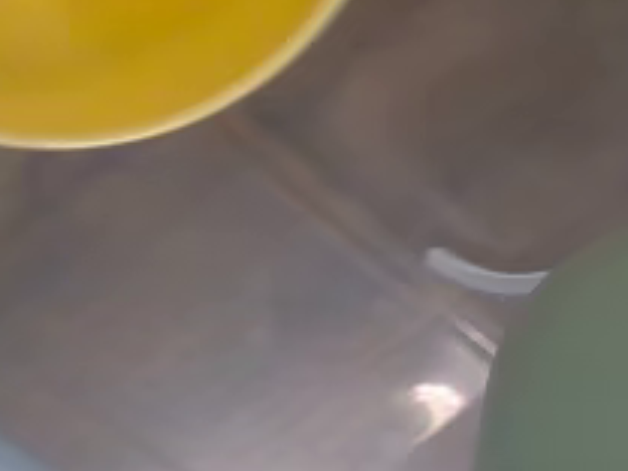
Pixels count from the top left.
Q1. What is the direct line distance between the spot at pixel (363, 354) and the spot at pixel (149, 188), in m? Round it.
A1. 0.06 m.

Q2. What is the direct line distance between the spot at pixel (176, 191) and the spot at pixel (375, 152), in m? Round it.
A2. 0.04 m.

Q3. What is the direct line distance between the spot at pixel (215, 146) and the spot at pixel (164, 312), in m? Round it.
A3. 0.04 m.

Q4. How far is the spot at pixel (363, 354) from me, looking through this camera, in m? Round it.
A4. 0.23 m.

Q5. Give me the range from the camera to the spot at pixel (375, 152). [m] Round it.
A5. 0.20 m.

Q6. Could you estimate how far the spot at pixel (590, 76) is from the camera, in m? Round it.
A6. 0.19 m.

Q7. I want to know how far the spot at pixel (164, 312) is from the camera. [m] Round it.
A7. 0.23 m.

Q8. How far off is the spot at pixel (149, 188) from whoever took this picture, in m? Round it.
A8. 0.21 m.

